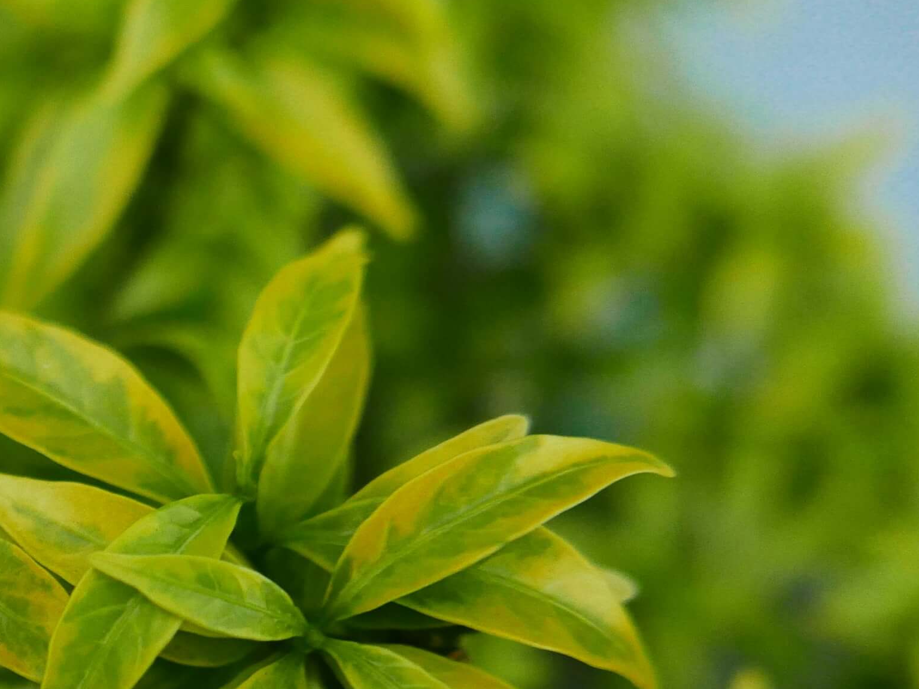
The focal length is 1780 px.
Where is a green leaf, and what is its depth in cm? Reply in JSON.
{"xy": [472, 514], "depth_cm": 18.6}
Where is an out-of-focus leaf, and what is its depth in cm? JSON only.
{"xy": [56, 398], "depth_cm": 20.0}
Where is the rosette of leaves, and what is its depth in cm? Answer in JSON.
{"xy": [315, 603], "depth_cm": 19.4}
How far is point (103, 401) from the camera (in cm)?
20.1
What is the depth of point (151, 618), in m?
0.179
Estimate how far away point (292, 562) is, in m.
0.201
